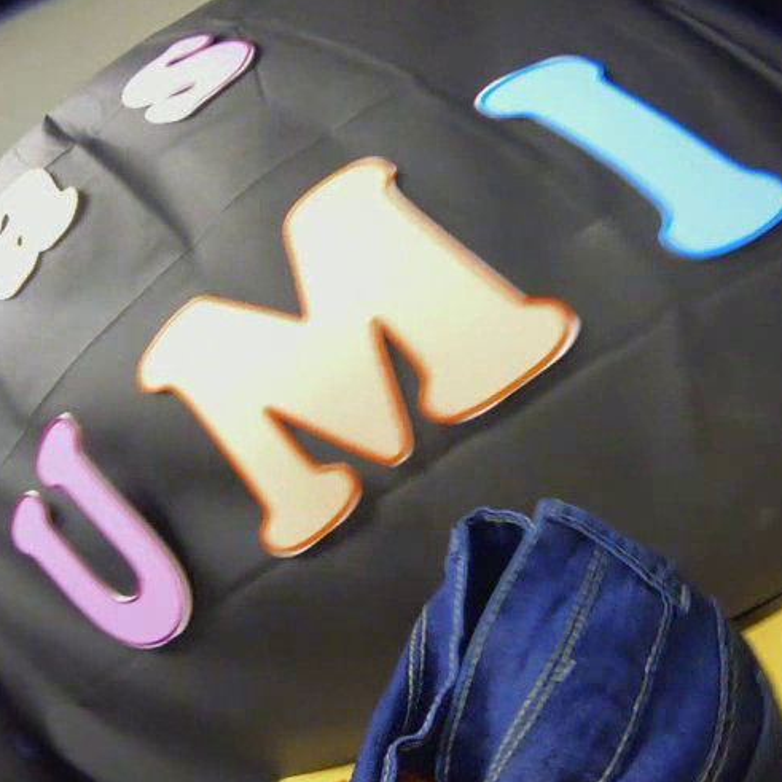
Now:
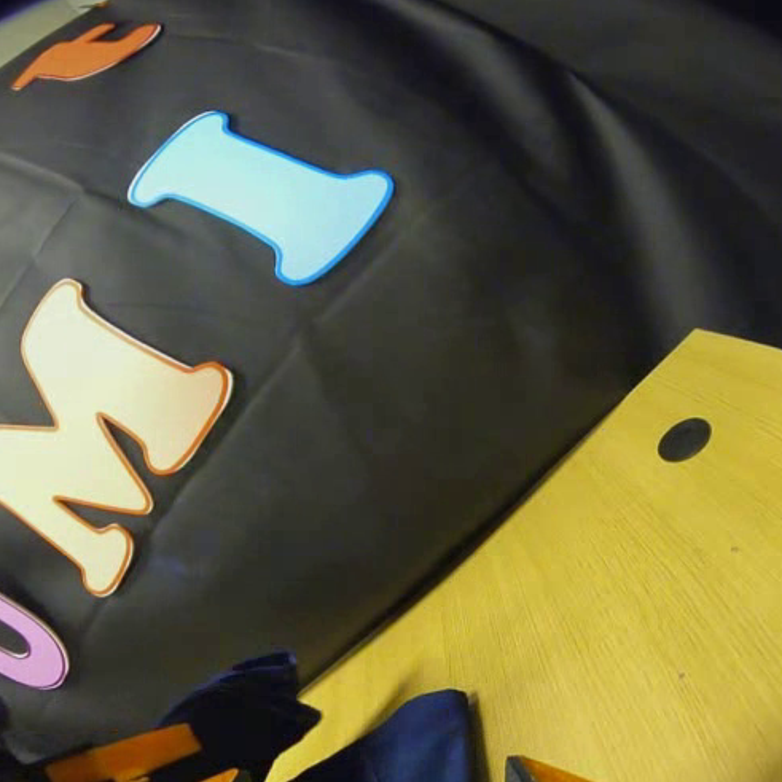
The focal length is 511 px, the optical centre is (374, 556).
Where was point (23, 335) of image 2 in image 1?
[293, 205]
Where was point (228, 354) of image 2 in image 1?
[576, 301]
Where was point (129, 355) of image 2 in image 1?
[443, 263]
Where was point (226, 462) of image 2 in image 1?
[528, 431]
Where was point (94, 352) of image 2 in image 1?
[393, 246]
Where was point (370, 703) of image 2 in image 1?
hidden
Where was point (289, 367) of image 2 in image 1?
[648, 342]
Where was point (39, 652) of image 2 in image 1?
[151, 600]
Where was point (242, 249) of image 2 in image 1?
[619, 197]
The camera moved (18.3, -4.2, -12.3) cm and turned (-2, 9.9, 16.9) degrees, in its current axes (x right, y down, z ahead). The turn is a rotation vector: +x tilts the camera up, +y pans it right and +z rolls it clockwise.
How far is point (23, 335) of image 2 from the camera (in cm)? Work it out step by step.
Match in image 1: (293, 205)
Lens distortion: too large to triangulate
Depth by eye ≈ 46.2 cm
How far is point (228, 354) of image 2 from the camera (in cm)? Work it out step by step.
Match in image 1: (576, 301)
Lens distortion: too large to triangulate
Depth by eye ≈ 47.4 cm
